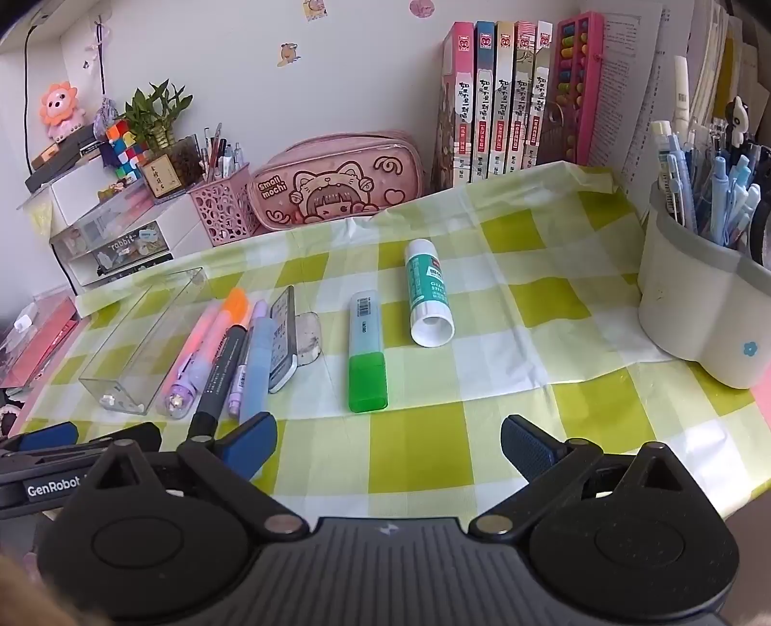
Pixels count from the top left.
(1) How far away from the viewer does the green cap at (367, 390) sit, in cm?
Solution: Looks like 21.5 cm.
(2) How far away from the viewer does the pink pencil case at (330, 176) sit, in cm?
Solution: Looks like 40.3 cm.
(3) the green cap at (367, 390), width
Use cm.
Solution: Around 2.4 cm, I'd say.
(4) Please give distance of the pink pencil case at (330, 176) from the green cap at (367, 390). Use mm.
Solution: I get 299 mm.
